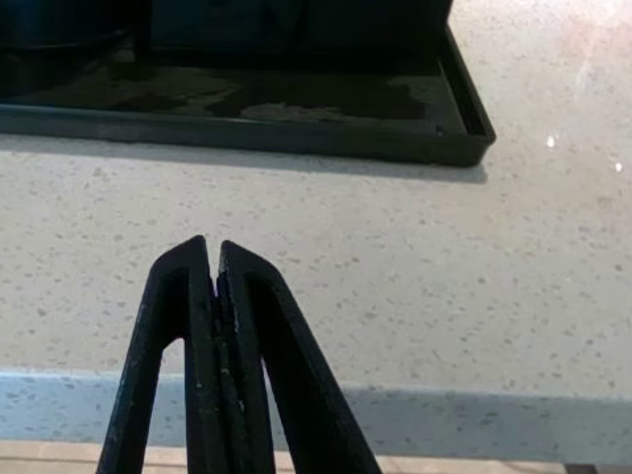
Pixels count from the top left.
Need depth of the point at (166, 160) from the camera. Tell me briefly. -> The camera is 413 millimetres from the point at (166, 160).
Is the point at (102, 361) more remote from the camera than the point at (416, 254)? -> No.
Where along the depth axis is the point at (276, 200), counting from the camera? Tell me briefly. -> I'd say 401 millimetres.
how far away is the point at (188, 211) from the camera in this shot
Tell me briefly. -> It's about 384 millimetres away.
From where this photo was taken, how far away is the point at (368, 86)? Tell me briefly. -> Somewhere near 489 millimetres.
